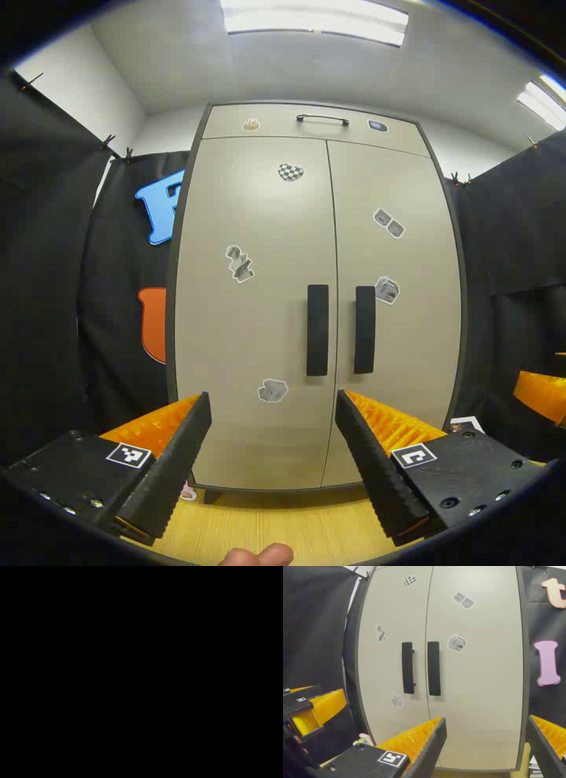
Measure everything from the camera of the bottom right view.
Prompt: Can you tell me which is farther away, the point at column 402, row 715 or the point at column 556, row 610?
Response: point at column 556, row 610

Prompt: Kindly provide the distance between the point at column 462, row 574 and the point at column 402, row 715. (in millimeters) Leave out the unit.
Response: 506

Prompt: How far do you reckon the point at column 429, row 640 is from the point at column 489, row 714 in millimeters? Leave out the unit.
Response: 272

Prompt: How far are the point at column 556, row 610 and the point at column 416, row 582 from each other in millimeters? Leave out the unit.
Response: 896

